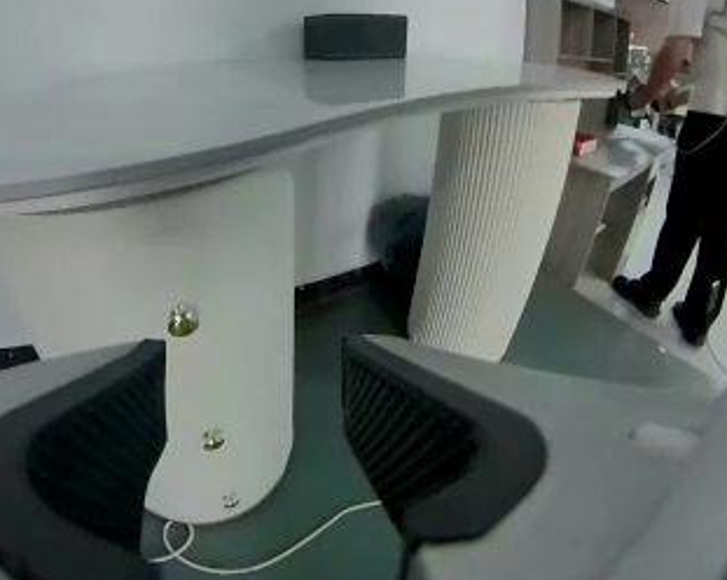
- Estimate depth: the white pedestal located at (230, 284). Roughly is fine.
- Approx. 12in
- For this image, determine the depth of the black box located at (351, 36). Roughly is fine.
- Approx. 24in
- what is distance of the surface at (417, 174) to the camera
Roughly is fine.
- Approx. 44in
